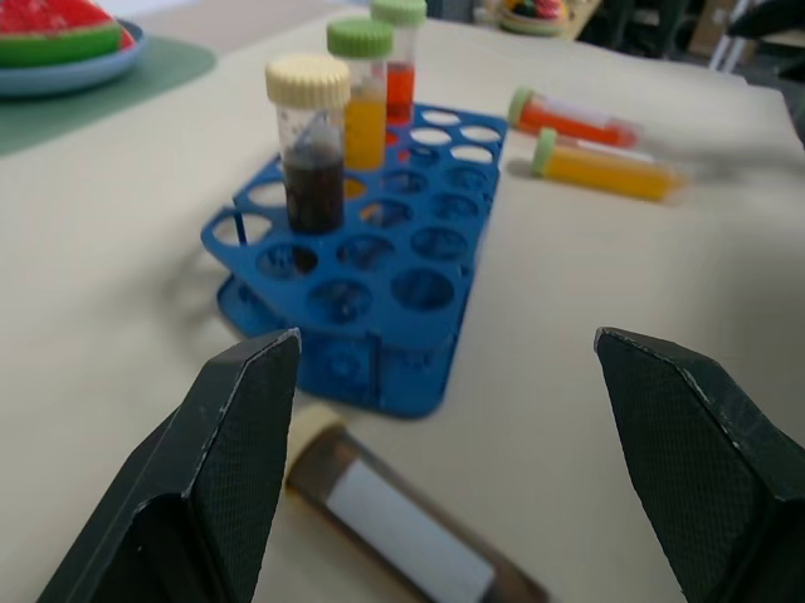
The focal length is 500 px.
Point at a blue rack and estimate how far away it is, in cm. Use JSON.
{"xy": [375, 289], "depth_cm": 20.9}
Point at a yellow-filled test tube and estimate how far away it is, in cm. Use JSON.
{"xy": [562, 160], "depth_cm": 37.6}
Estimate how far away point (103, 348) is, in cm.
24.4
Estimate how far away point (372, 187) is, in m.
0.274
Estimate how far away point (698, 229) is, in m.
0.353
